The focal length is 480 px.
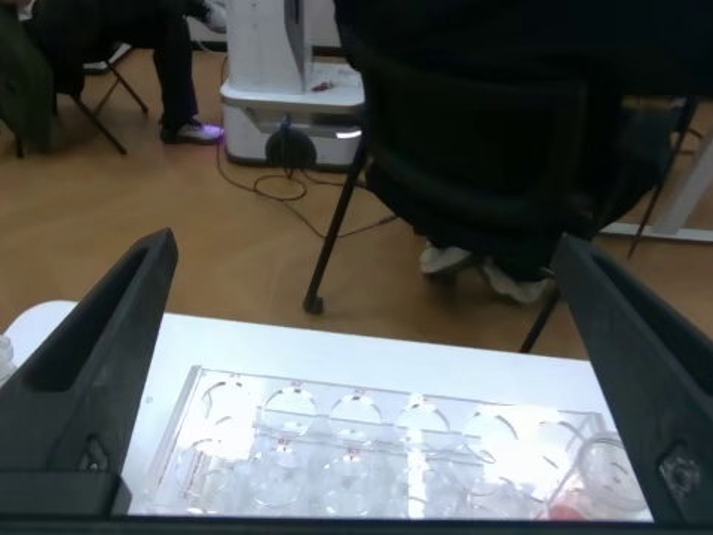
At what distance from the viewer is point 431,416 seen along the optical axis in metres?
0.314

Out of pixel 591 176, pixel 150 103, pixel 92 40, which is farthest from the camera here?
pixel 150 103

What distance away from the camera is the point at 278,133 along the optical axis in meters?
1.817

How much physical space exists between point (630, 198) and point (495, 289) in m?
0.517

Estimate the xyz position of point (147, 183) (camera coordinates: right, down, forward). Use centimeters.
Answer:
(-81.1, -32.6, 180.6)

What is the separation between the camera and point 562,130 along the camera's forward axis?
2.465ft

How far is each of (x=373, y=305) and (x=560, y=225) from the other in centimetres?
61.9

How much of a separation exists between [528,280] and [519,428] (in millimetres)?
1136

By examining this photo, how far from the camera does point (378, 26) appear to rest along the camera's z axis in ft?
2.529

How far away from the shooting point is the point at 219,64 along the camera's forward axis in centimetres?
281.1

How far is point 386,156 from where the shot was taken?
100.9 centimetres

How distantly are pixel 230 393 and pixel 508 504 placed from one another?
6.89 inches

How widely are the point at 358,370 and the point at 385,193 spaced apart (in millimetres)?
773

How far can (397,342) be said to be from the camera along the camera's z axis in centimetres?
38.8

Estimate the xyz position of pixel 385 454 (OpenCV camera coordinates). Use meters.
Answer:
(0.017, 0.114, 0.296)

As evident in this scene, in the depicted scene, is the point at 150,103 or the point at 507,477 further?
the point at 150,103

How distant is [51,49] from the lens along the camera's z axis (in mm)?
1692

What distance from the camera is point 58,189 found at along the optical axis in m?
1.741

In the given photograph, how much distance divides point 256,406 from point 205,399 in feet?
0.098

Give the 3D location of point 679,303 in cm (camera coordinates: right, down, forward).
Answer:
(95.7, 10.8, 148.7)

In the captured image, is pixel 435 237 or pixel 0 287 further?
pixel 0 287

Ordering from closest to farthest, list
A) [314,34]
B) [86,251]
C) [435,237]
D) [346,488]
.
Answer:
[346,488], [435,237], [86,251], [314,34]

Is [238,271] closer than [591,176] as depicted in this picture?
No
